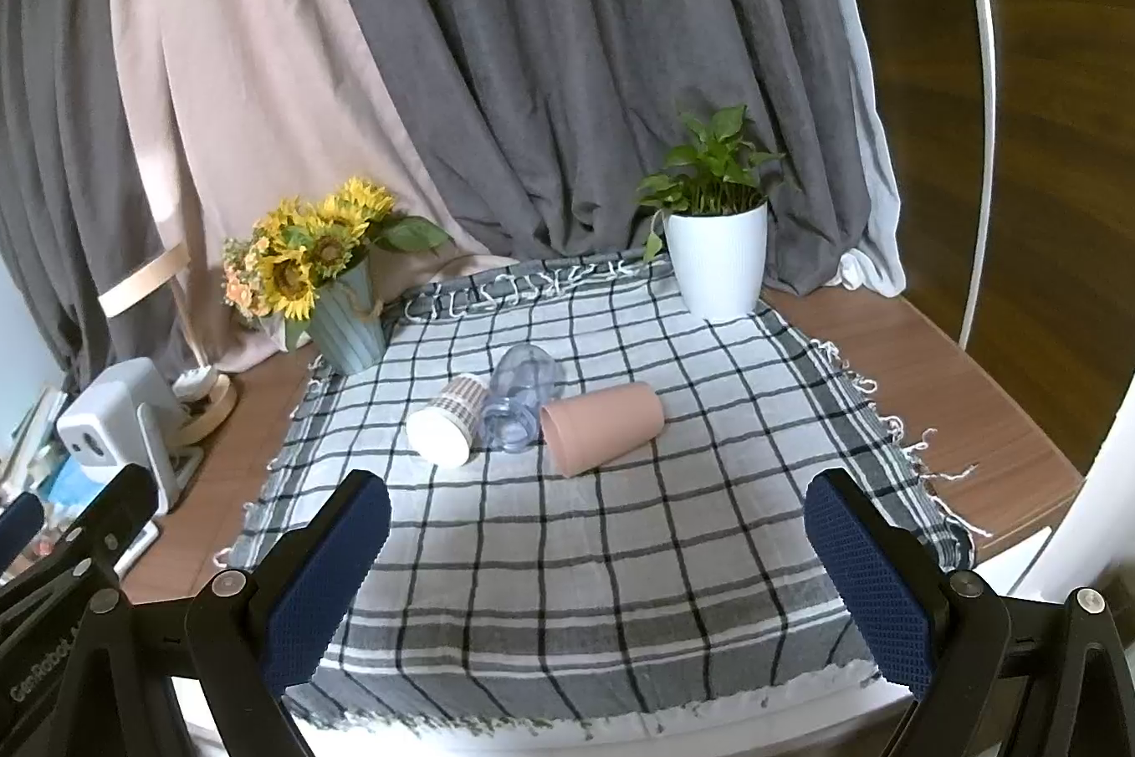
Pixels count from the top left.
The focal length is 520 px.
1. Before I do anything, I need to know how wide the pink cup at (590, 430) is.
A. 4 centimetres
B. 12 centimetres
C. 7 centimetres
C
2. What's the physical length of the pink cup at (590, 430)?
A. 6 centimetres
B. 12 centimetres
B
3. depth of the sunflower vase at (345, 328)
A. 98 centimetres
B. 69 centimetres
B
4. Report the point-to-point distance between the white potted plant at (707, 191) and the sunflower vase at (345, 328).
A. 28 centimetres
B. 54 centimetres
B
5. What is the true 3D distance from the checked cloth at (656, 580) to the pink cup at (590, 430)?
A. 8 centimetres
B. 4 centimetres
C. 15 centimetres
C
